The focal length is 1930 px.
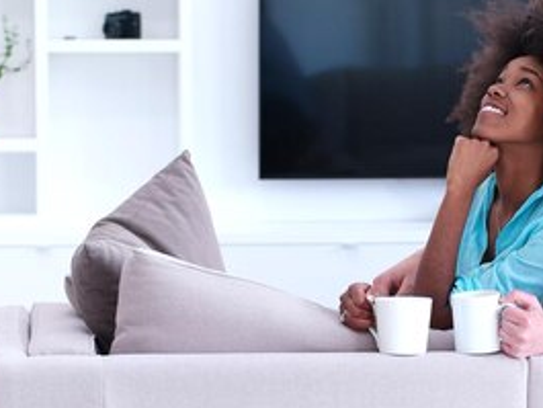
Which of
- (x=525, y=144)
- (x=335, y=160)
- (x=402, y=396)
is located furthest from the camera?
(x=335, y=160)

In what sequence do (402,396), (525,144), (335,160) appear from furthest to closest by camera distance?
(335,160) > (525,144) > (402,396)

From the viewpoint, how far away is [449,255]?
3.13 metres

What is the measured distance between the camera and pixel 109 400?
2.57m

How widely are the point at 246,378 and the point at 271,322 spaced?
0.12 metres

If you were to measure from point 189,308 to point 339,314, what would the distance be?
226 mm

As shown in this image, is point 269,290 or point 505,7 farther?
point 505,7

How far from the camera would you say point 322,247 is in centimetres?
585

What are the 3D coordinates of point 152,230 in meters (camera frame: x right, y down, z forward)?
(-0.20, 0.05, 3.29)

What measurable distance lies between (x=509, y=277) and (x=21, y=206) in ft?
11.7

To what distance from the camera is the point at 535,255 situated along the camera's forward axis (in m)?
2.90

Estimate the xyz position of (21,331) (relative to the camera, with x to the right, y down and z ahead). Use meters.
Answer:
(-0.38, 0.19, 2.94)

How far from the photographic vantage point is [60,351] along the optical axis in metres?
2.65

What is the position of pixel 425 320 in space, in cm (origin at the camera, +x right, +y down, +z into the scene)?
(21, 16, 263)

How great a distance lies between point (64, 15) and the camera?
6.20 metres

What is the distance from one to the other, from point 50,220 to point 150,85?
1.86ft

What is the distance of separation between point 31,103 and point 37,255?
650 millimetres

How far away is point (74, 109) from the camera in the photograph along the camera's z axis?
20.5ft

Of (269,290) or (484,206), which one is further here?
(484,206)

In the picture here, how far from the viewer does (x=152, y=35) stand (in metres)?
6.19

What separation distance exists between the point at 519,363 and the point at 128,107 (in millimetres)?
3740

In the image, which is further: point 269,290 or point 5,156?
point 5,156

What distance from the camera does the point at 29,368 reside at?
101 inches
